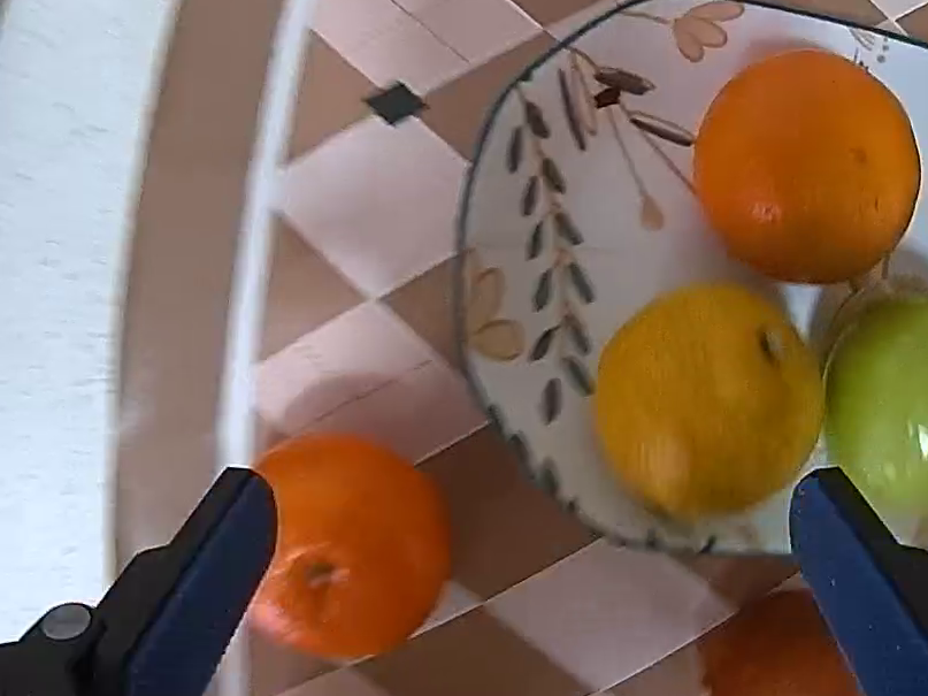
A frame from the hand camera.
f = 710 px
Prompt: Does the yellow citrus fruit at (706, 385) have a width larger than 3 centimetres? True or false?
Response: True.

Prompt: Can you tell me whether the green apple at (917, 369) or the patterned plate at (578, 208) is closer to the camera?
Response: The nearer one is the green apple.

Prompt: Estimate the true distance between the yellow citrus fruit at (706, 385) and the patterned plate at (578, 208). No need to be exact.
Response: They're about 7 centimetres apart.

